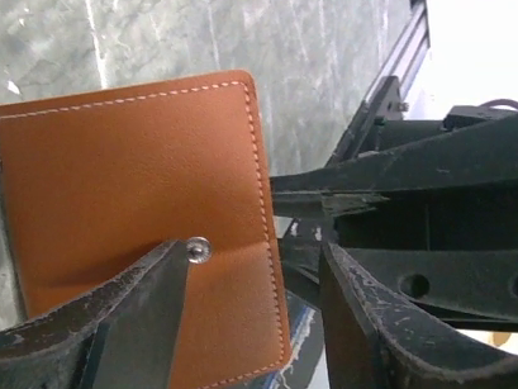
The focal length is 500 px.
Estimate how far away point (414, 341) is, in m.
0.077
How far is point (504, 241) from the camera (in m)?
0.169
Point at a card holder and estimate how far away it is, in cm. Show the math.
Location: (113, 172)
Endpoints: (16, 264), (272, 224)
Span in pixels = √((272 - 16)² + (264 - 224)²) = 259 px
True span ≈ 7.9 cm
Distance from the camera = focal length × true span / span in pixels = 500 × 7.9 / 259 = 15.3 cm
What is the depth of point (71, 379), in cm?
6.8
